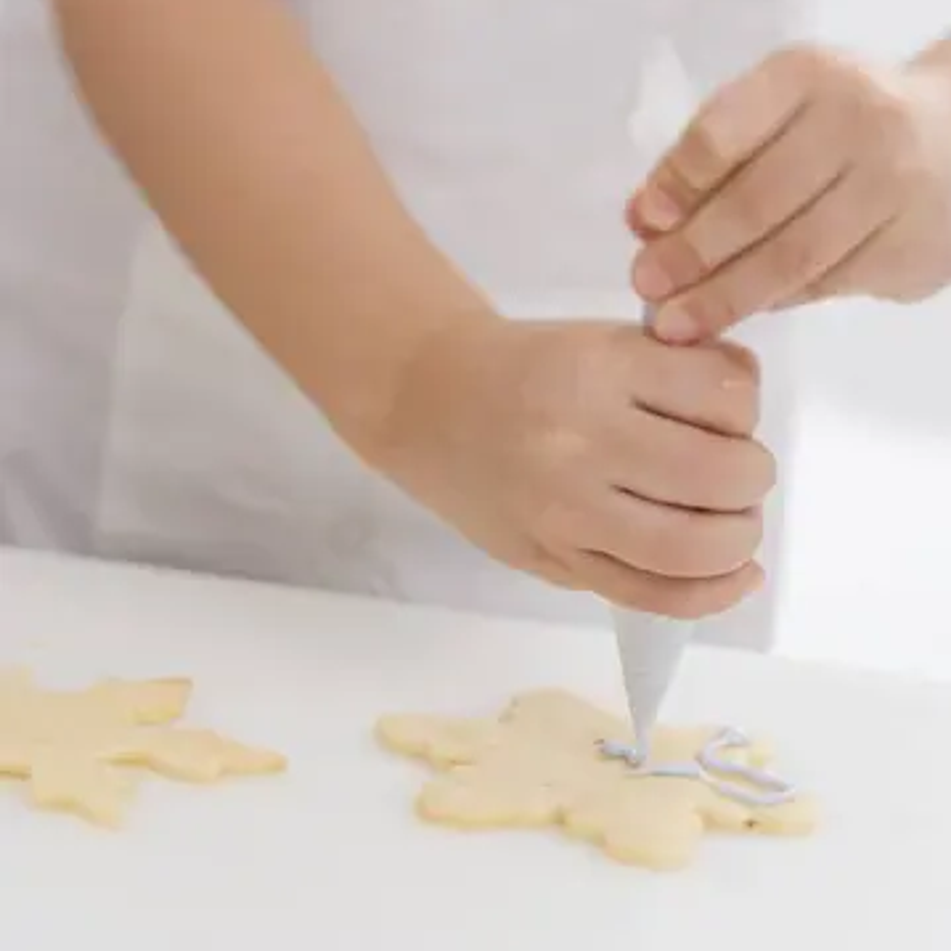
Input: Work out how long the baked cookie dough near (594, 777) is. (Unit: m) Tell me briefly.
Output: Around 0.095m, longest side.
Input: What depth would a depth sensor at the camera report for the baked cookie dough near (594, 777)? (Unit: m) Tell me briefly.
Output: 0.820m from the camera.
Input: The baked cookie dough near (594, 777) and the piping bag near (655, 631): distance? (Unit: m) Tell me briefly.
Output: Approximately 0.035m.
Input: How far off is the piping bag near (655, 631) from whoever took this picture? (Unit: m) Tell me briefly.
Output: It's roughly 0.831m from the lens.
